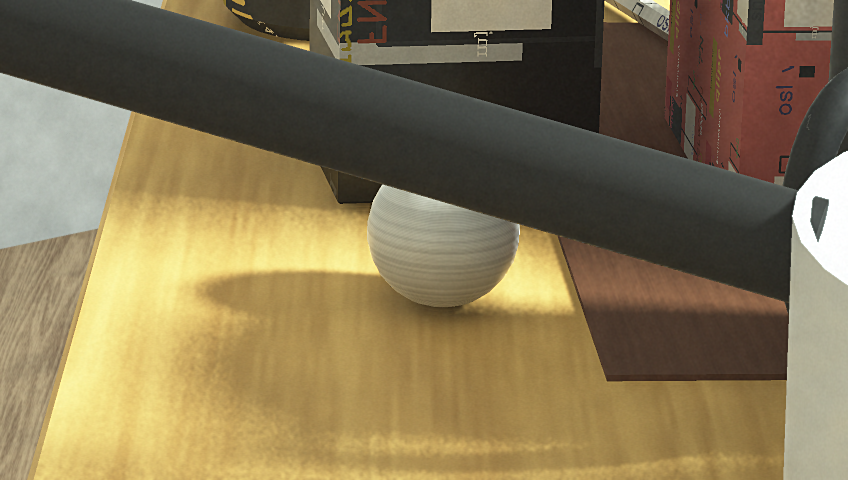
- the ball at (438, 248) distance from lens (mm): 797
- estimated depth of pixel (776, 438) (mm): 741
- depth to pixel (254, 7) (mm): 1062
